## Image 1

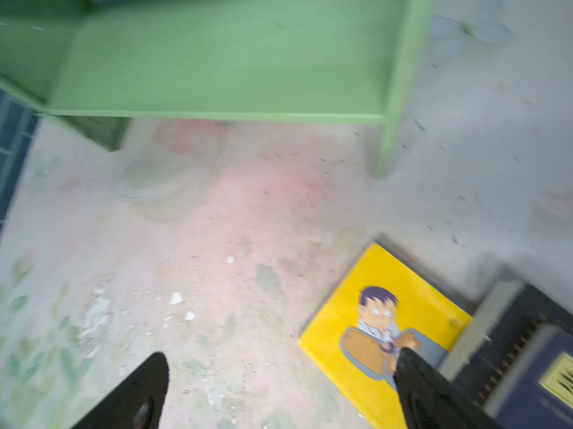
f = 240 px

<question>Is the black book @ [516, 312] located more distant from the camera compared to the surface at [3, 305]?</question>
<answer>No.</answer>
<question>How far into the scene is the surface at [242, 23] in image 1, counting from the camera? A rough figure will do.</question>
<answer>About 0.29 metres.</answer>
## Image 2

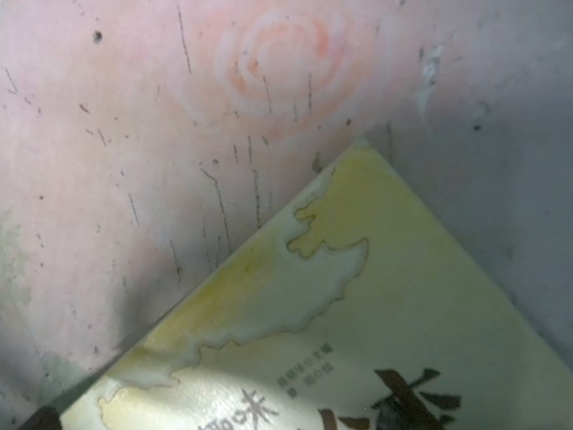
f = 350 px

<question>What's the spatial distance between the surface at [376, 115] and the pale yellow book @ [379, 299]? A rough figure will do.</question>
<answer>About 0.05 metres.</answer>
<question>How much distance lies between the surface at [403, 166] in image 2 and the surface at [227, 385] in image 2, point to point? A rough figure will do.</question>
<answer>About 0.08 metres.</answer>
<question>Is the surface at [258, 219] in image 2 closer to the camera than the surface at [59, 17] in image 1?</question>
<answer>Yes.</answer>
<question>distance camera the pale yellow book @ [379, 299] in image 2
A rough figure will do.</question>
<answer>About 0.10 metres.</answer>
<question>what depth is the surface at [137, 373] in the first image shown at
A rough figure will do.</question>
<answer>About 0.08 metres.</answer>
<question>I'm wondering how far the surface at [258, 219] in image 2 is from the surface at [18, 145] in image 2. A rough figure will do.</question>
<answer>About 0.08 metres.</answer>
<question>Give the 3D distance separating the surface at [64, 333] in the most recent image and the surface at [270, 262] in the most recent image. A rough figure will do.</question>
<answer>About 0.08 metres.</answer>
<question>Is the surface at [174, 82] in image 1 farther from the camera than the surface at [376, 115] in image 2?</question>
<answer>Yes.</answer>
